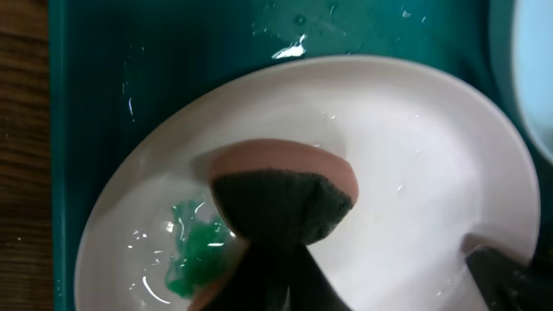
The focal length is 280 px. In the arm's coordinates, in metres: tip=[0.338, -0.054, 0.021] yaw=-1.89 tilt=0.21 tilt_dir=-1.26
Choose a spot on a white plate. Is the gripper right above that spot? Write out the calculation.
White plate: at (427, 141)
Going straight down, the gripper lands at: (264, 215)
Offset right in the image ≈ 0.069 m
Offset up in the image ≈ 0.030 m
Image right, in the arm's axes = (cos(yaw), sin(yaw)) = (cos(-1.89), sin(-1.89)) = (-0.314, -0.949)
Image up, in the arm's axes = (-sin(yaw), cos(yaw)) = (0.949, -0.314)
Move = offset right · image right + offset up · image up = 0.069 · (-0.314, -0.949) + 0.030 · (0.949, -0.314) = (0.007, -0.075) m
Target = tip + move = (0.338, -0.054) + (0.007, -0.075) = (0.345, -0.129) m
Distance to move = √(0.007² + (-0.075)²) = 0.075 m
Lined up (within 0.02 m)? 0.075 ≥ 0.02, so no
